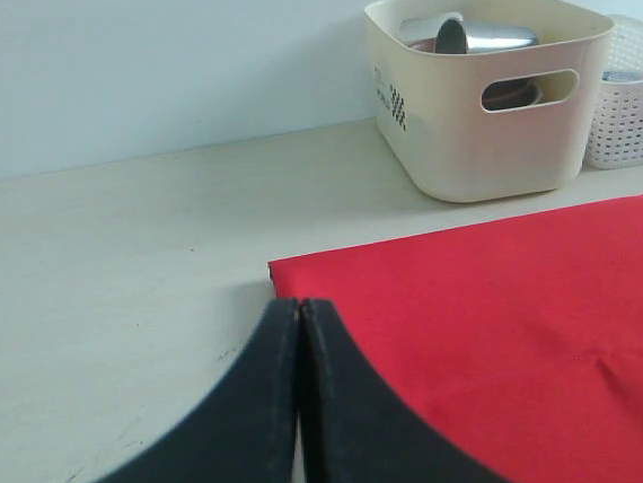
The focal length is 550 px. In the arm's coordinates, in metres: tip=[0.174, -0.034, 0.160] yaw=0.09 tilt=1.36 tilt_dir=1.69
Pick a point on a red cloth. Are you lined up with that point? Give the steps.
Red cloth: pixel (504, 307)
Going straight down, the gripper lands: below the image
Offset right in the image: about 0.116 m
Offset up in the image: about 0.191 m
Image right, in the arm's axes = (cos(yaw), sin(yaw)) = (cos(0.09), sin(0.09)) = (0.996, 0.090)
Image up, in the arm's axes = (-sin(yaw), cos(yaw)) = (-0.090, 0.996)
Move = offset right * image right + offset up * image up = 0.116 * (0.996, 0.090) + 0.191 * (-0.090, 0.996) = (0.098, 0.201) m
New position = tip + move = (0.174, -0.034) + (0.098, 0.201) = (0.272, 0.167) m
Distance to move = sqrt(0.098^2 + 0.201^2) = 0.224 m
Lined up (within 0.02 m)? 0.224 >= 0.02, so no
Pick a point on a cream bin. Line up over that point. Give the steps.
Cream bin: pixel (470, 135)
Going straight down, the gripper lands: below the image
Offset right in the image: about 0.126 m
Offset up in the image: about 0.332 m
Image right, in the arm's axes = (cos(yaw), sin(yaw)) = (cos(0.09), sin(0.09)) = (0.996, 0.090)
Image up, in the arm's axes = (-sin(yaw), cos(yaw)) = (-0.090, 0.996)
Move = offset right * image right + offset up * image up = 0.126 * (0.996, 0.090) + 0.332 * (-0.090, 0.996) = (0.096, 0.342) m
New position = tip + move = (0.174, -0.034) + (0.096, 0.342) = (0.270, 0.308) m
Distance to move = sqrt(0.096^2 + 0.342^2) = 0.355 m
Lined up already (within 0.02 m)? 0.355 >= 0.02, so no
